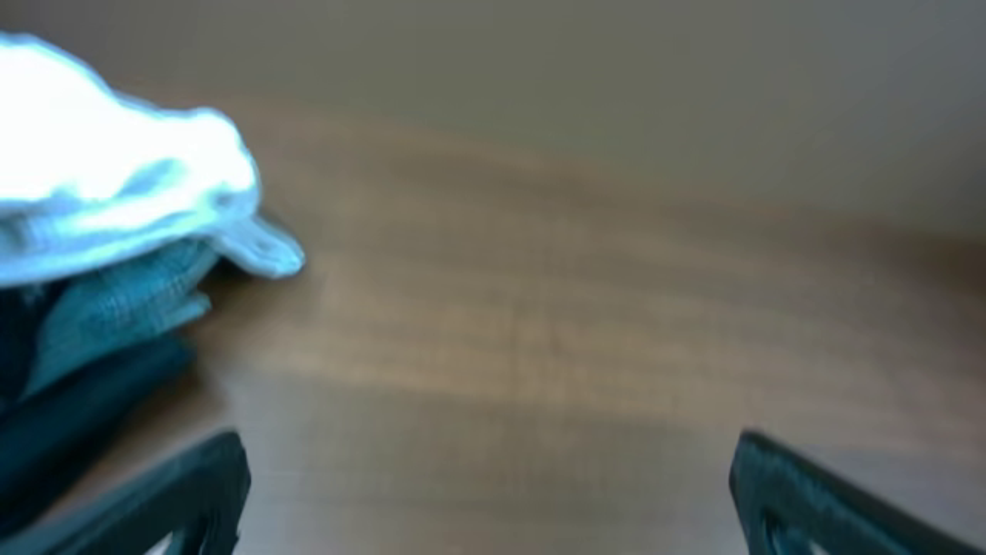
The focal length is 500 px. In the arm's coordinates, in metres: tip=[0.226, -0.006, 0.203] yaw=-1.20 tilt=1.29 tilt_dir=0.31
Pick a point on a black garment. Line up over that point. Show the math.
Black garment: at (59, 429)
Where the gripper would land: below the picture
Gap right in the picture ≈ -0.183 m
Gap up in the picture ≈ 0.083 m
Picture right, in the arm's axes = (cos(yaw), sin(yaw)) = (cos(-1.20), sin(-1.20)) = (0.362, -0.932)
Picture up, in the arm's axes = (-sin(yaw), cos(yaw)) = (0.932, 0.362)
Move = gap right × picture right + gap up × picture up = -0.183 × (0.362, -0.932) + 0.083 × (0.932, 0.362) = (0.011, 0.201) m
Target = tip + move = (0.226, -0.006) + (0.011, 0.201) = (0.237, 0.195) m
Distance to move = √(0.011² + 0.201²) = 0.201 m
Already lined up (within 0.02 m)? 0.201 ≥ 0.02, so no
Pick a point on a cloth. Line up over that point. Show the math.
Cloth: at (128, 174)
Where the gripper would land: below the picture
Gap right in the picture ≈ -0.194 m
Gap up in the picture ≈ 0.203 m
Picture right, in the arm's axes = (cos(yaw), sin(yaw)) = (cos(-1.20), sin(-1.20)) = (0.362, -0.932)
Picture up, in the arm's axes = (-sin(yaw), cos(yaw)) = (0.932, 0.362)
Move = gap right × picture right + gap up × picture up = -0.194 × (0.362, -0.932) + 0.203 × (0.932, 0.362) = (0.119, 0.254) m
Target = tip + move = (0.226, -0.006) + (0.119, 0.254) = (0.345, 0.248) m
Distance to move = √(0.119² + 0.254²) = 0.280 m
Already lined up (within 0.02 m)? 0.280 ≥ 0.02, so no
